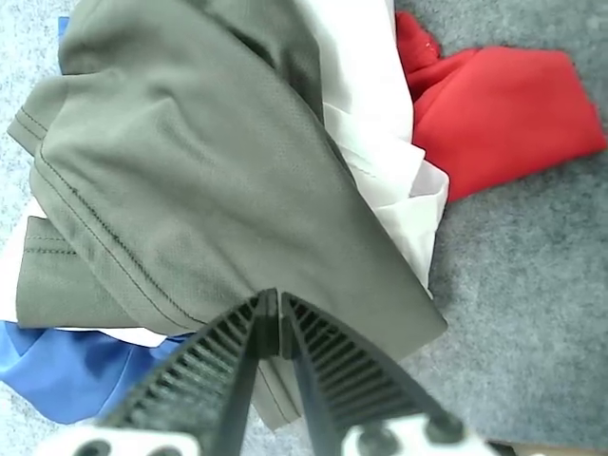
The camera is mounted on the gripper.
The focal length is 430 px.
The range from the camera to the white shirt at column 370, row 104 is 18 centimeters.
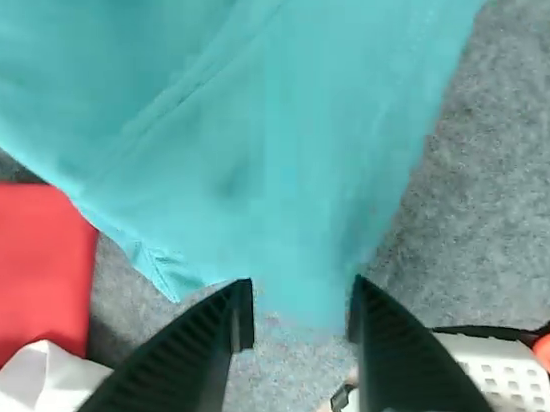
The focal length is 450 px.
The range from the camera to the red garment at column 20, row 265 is 19 centimeters.
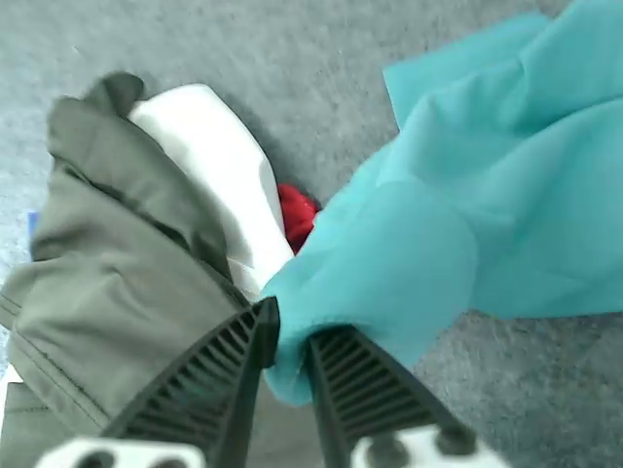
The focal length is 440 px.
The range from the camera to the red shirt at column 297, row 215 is 29 centimeters.
